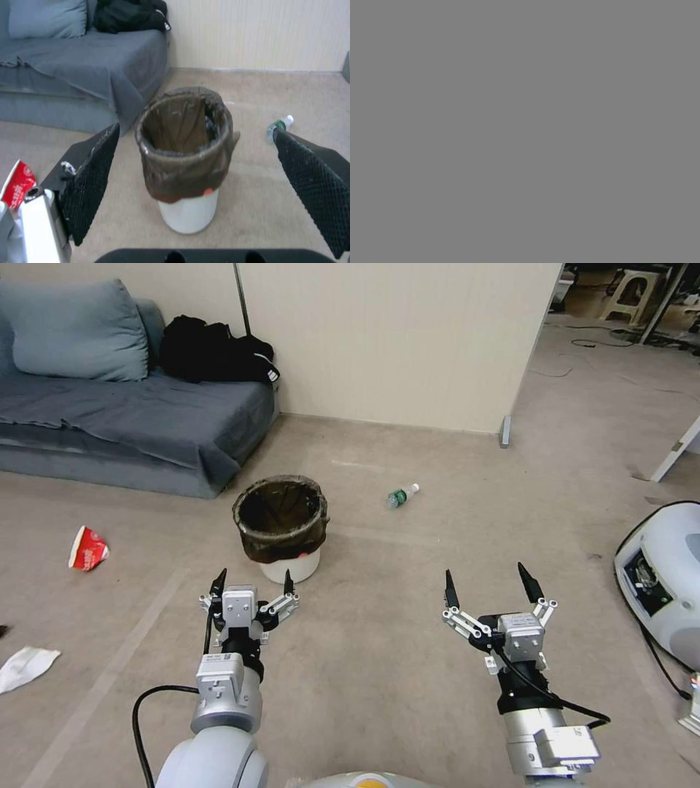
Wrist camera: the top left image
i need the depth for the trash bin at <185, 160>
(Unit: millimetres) About 390 mm from the camera.
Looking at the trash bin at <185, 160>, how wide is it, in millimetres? roughly 226 mm
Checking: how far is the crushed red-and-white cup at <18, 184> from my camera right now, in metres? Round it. The depth is 0.69 m.
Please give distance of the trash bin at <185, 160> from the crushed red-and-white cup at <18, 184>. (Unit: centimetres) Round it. Around 70 cm, point to point.
